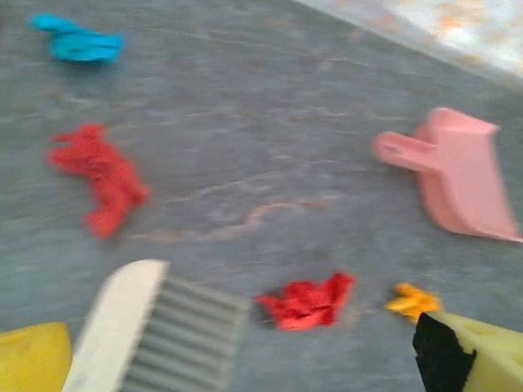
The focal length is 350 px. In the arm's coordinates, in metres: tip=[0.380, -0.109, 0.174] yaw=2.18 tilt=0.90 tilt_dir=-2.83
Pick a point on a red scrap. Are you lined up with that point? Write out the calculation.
Red scrap: pixel (307, 301)
Where the gripper would land if lowered vertically: (162, 340)
Gap right in the picture ≈ 0.095 m
Gap up in the picture ≈ 0.026 m
Picture right, in the arm's axes = (cos(yaw), sin(yaw)) = (cos(2.18), sin(2.18)) = (-0.572, 0.820)
Picture up, in the arm's axes = (-sin(yaw), cos(yaw)) = (-0.820, -0.572)
Move = gap right × picture right + gap up × picture up = 0.095 × (-0.572, 0.820) + 0.026 × (-0.820, -0.572) = (-0.076, 0.063) m
New position = tip + move = (0.380, -0.109) + (-0.076, 0.063) = (0.304, -0.046) m
Length of the move = √((-0.076)² + 0.063²) = 0.099 m
Lined up (within 0.02 m)? 0.099 ≥ 0.02, so no
